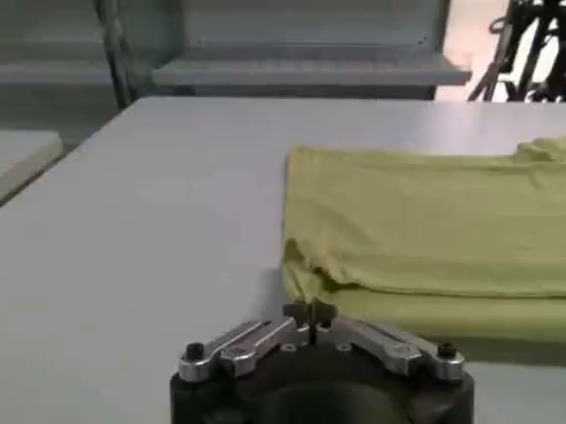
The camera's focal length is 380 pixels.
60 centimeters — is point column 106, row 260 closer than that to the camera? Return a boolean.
True
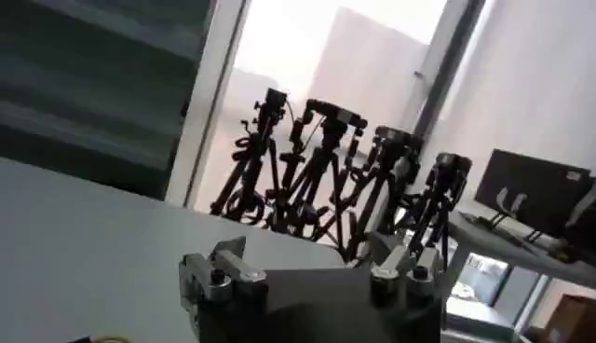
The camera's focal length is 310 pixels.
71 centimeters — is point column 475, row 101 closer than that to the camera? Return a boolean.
False
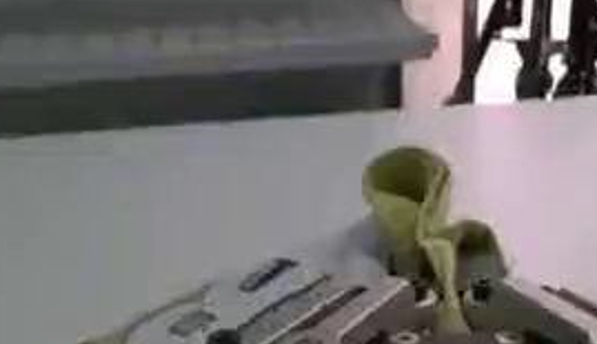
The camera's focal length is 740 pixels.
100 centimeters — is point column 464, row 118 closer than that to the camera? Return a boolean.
True
